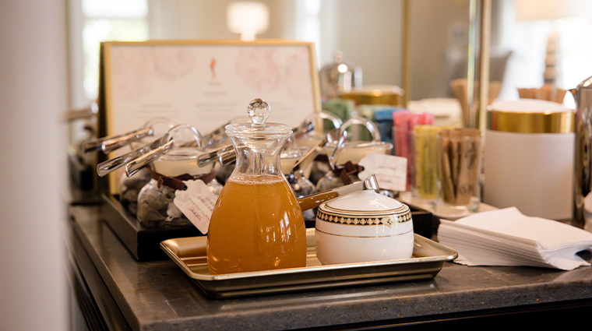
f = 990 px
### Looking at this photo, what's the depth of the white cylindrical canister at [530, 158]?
147.0cm.

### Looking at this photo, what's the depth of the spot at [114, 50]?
170.3cm.

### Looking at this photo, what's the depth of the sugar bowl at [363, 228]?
108.9cm.

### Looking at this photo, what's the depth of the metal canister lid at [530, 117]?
147.0cm.

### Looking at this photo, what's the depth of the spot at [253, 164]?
107.5cm.

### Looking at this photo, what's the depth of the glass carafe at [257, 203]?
105.1cm.

